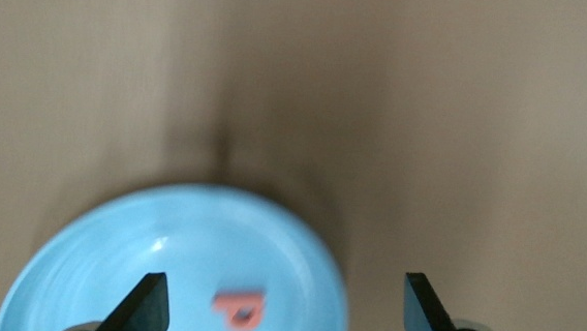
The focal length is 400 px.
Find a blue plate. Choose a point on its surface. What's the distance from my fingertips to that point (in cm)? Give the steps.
Where the fingertips would meet: pixel (288, 281), depth: about 16.4 cm
Blue plate: pixel (225, 244), depth: about 24.9 cm
Ahead = object depth - fingertip depth = 24.9 - 16.4 = 8.5 cm
Right of the fingertips: about -4.4 cm
Down from the fingertips: about 0.9 cm
Distance = sqrt(ahead^2 + right^2 + down^2) = sqrt(8.5^2 + (-4.4)^2 + 0.9^2) = 9.6 cm
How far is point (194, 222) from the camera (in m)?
0.241
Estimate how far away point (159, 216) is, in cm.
23.3
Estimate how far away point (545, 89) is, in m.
0.287
